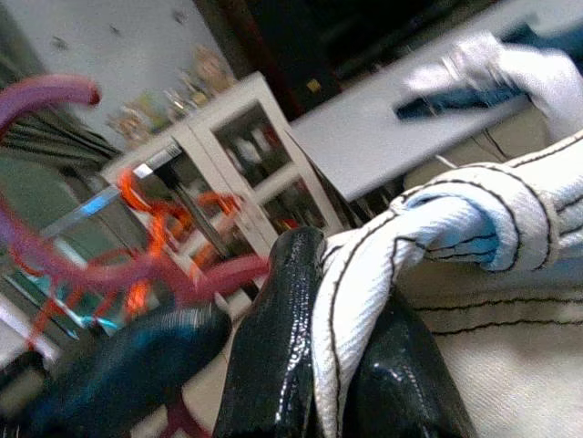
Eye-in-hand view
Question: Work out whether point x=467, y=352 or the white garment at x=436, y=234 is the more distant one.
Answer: point x=467, y=352

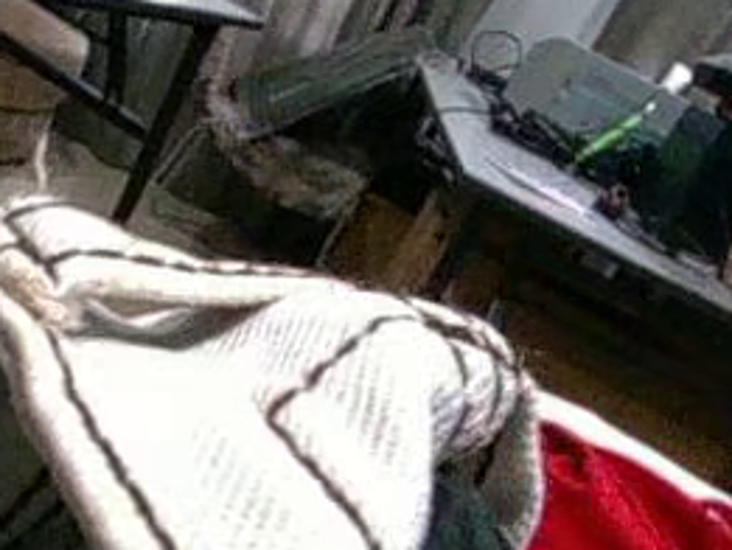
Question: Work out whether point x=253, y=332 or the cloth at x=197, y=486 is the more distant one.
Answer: point x=253, y=332

